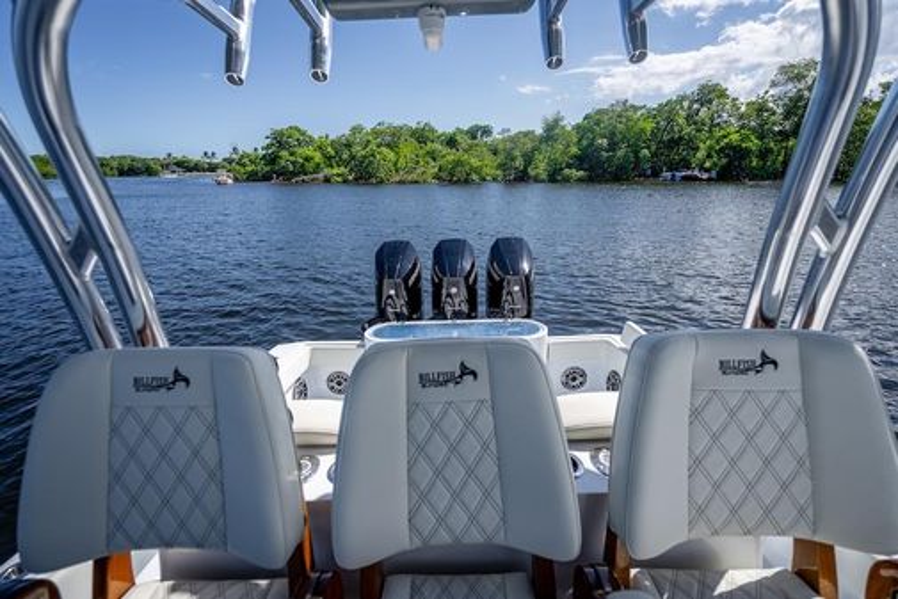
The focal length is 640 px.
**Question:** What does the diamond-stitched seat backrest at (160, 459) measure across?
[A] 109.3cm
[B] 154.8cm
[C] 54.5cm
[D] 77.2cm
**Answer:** C

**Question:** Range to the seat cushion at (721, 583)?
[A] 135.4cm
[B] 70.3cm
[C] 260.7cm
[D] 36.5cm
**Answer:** A

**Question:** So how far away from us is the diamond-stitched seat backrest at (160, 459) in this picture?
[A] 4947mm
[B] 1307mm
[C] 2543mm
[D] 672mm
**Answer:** B

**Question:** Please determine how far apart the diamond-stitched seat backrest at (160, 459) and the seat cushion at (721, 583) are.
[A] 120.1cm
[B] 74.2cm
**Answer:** A

